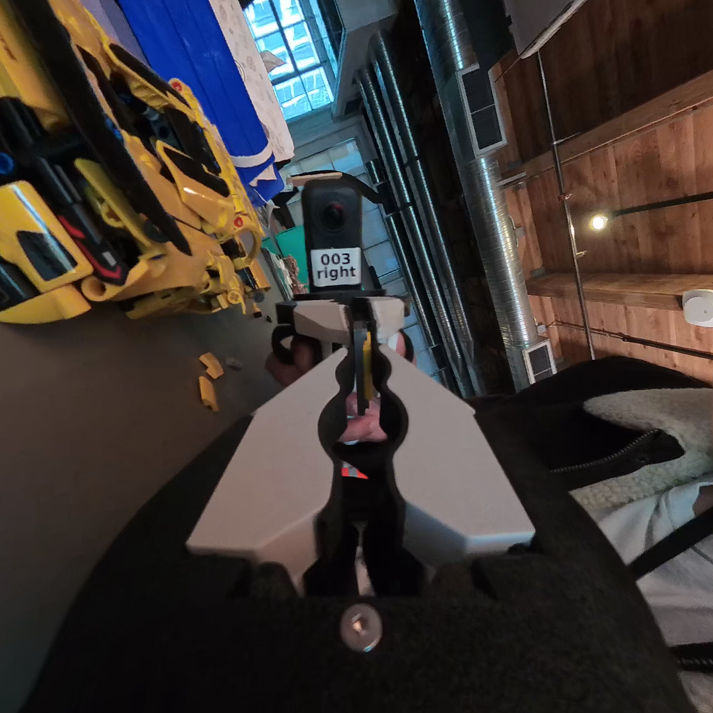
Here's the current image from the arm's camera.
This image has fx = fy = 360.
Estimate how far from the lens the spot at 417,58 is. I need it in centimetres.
Estimated at 490.7 cm.
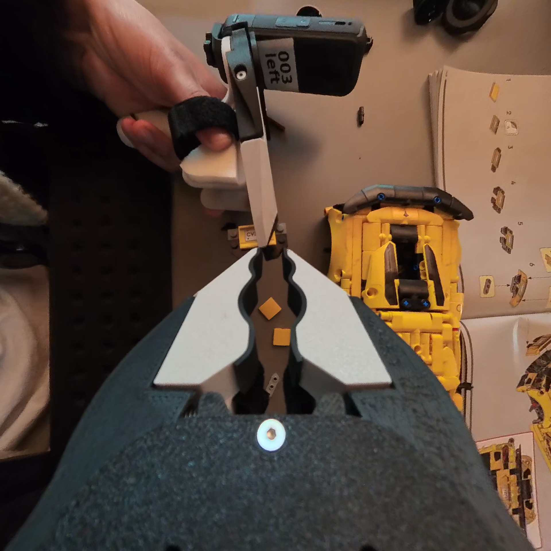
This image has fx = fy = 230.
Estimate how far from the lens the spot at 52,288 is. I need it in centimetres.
Estimated at 20.0 cm.
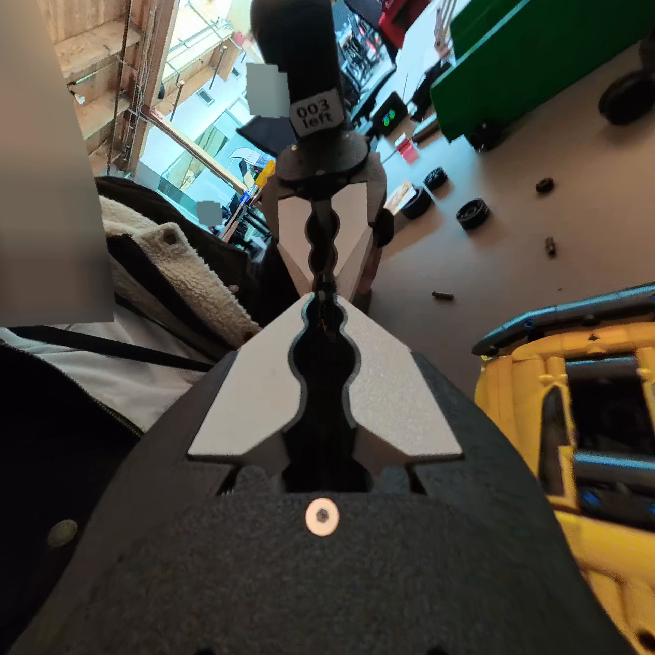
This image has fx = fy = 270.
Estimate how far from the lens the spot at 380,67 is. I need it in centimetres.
Estimated at 404.2 cm.
